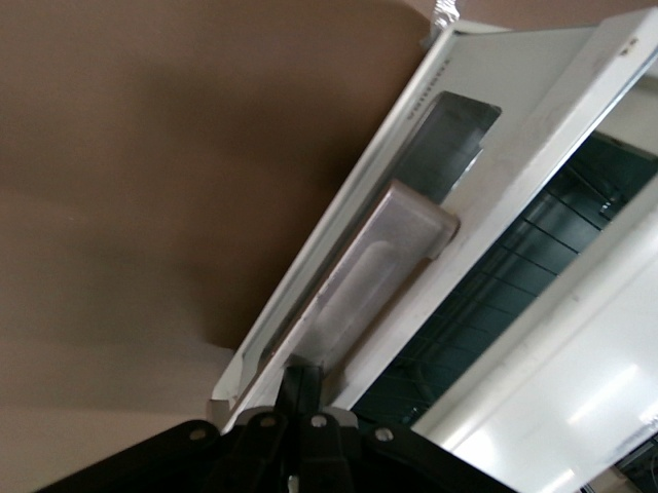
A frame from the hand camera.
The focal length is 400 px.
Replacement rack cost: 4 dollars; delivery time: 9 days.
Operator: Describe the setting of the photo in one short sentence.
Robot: The camera is close to a white appliance with a wire rack inside, next to a plain brownish surface.
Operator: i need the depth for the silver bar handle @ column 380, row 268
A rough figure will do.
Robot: ~154 millimetres.
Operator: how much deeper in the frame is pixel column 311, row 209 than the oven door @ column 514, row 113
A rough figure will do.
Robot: ~152 millimetres.
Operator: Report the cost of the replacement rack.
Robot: The replacement rack costs 4 dollars.
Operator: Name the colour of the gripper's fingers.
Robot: Black
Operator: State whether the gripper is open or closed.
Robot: Mostly closed
